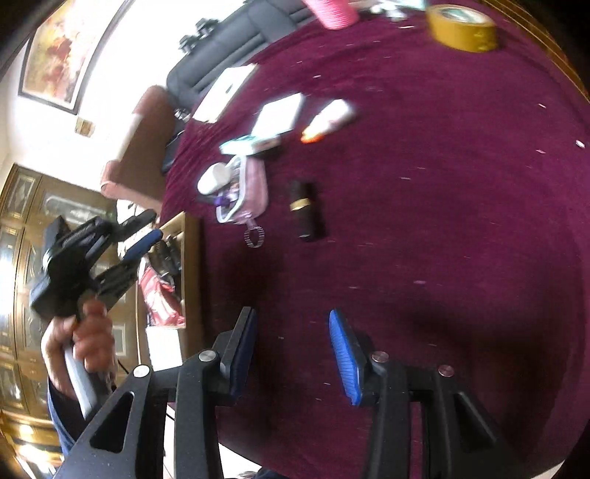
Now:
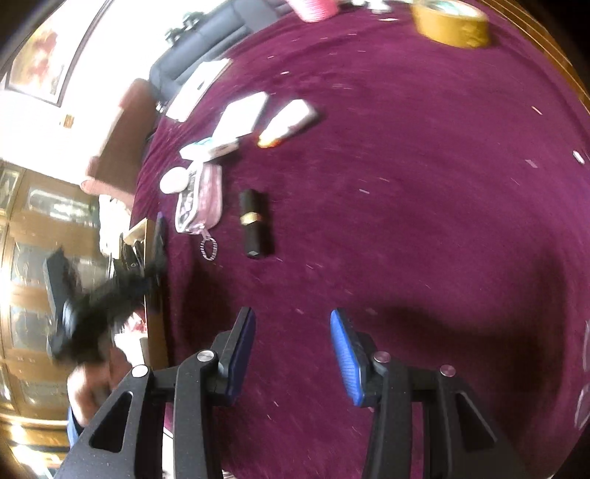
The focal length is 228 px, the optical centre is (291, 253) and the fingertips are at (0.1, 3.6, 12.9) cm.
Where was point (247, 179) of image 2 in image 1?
[293, 172]
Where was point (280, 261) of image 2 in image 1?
[333, 242]
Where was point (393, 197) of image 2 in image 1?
[432, 183]
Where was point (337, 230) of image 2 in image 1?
[385, 213]
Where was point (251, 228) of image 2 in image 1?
[305, 213]
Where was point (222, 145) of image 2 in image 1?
[265, 140]
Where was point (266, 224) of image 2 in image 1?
[317, 210]
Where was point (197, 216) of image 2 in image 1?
[243, 205]
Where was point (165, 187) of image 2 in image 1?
[202, 182]
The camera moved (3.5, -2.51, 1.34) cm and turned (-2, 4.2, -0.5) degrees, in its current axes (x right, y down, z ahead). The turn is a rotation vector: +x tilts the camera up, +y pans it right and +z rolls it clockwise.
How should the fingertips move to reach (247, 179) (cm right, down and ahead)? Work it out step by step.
In image 1: (293, 172)
Lens distortion: small
With the camera's turn undone = (293, 172) rotated by (2, -4.2, 0.5) degrees = (277, 163)
Parallax in x = 277 - 247 = 30 px
Pixels from centre = 277 - 291 = -14 px
Depth = (focal length * move right - pixels from centre * move ahead) / parallax = (228 * 3.5 - (-14) * 1.34) / 30 = (798 - (-18.76)) / 30 = 816.76 / 30 = 27.2 cm
Right of the camera: about -5.5 cm
Down from the camera: about -9.3 cm
From the fingertips = (right, down, depth) - fingertips = (-5.5, -9.3, 27.2) - (0.1, 3.6, 12.9) = (-5.6, -12.9, 14.3) cm
Would the fingertips close on that exact spot? no
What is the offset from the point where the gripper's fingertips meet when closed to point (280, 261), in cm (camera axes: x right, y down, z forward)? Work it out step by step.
In image 1: (333, 242)
Lens distortion: small
With the camera's turn undone = (333, 242) rotated by (2, -4.2, 0.5) degrees = (316, 234)
Parallax in x = 316 - 280 = 36 px
Pixels from centre = 316 - 291 = 25 px
Depth = (focal length * move right - pixels from centre * move ahead) / parallax = (228 * 3.5 - 25 * 1.34) / 36 = (798 - 33.5) / 36 = 764.5 / 36 = 21.2 cm
Right of the camera = (x - centre x) * depth / focal length = (280 - 291) * 21.2 / 228 = -1.0 cm
Down from the camera = (y - centre y) * depth / focal length = (261 - 253) * 21.2 / 228 = 0.7 cm
From the fingertips = (right, down, depth) - fingertips = (-1.0, 0.7, 21.2) - (0.1, 3.6, 12.9) = (-1.1, -2.9, 8.3) cm
Would the fingertips close on that exact spot? no
